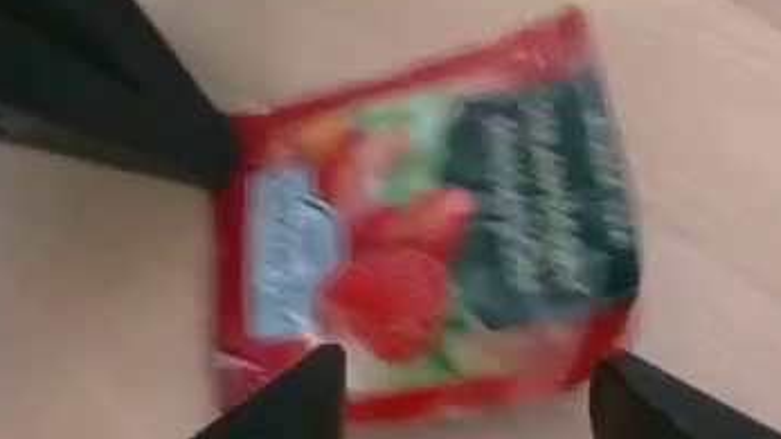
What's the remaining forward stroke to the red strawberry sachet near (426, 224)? ~3.2 centimeters
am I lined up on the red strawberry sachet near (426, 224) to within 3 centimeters yes
